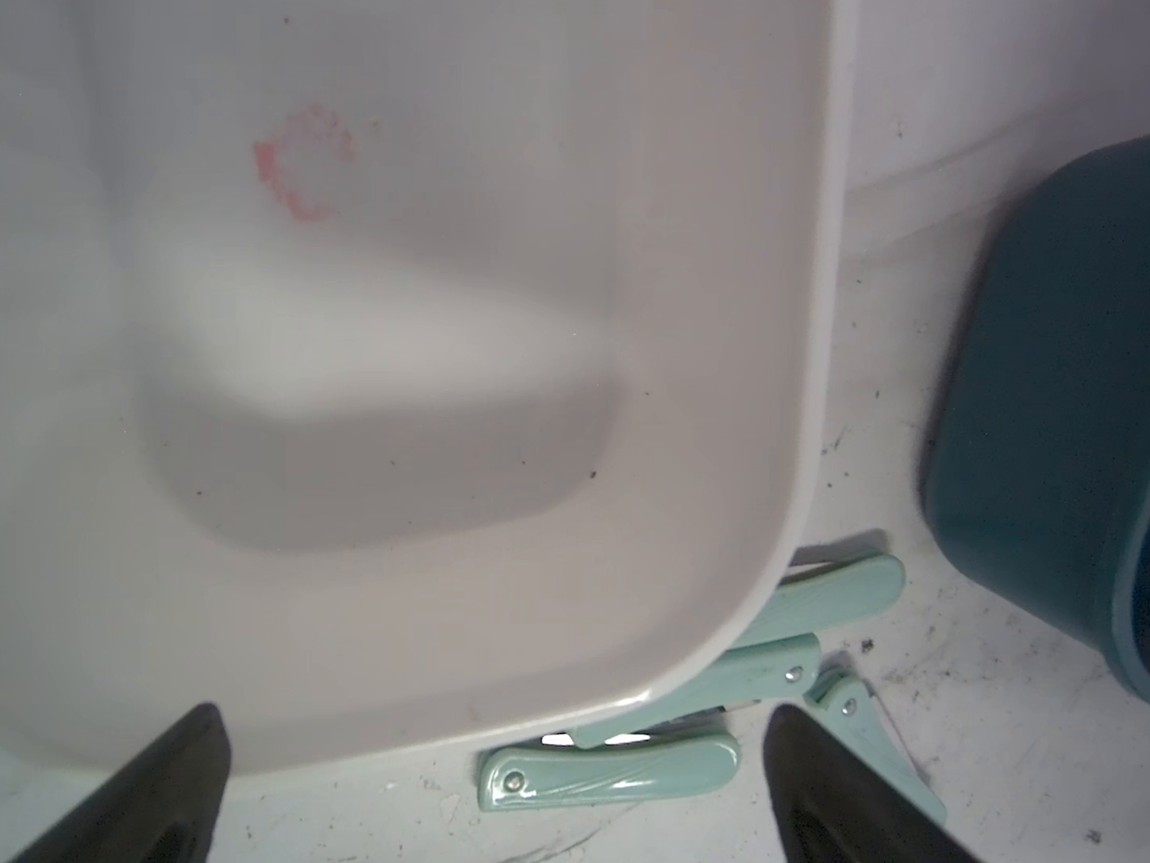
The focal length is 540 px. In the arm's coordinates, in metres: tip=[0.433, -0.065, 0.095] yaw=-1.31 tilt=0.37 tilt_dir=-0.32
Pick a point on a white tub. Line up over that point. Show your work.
White tub: at (295, 302)
Going straight down, the gripper lands at: (454, 568)
Offset right in the image ≈ -0.041 m
Offset up in the image ≈ 0.075 m
Image right, in the arm's axes = (cos(yaw), sin(yaw)) = (cos(-1.31), sin(-1.31)) = (0.258, -0.966)
Image up, in the arm's axes = (-sin(yaw), cos(yaw)) = (0.966, 0.258)
Move = offset right × image right + offset up × image up = -0.041 × (0.258, -0.966) + 0.075 × (0.966, 0.258) = (0.062, 0.059) m
Target = tip + move = (0.433, -0.065) + (0.062, 0.059) = (0.495, -0.006) m
Length of the move = √(0.062² + 0.059²) = 0.086 m
Already lined up (within 0.02 m)? 0.086 ≥ 0.02, so no
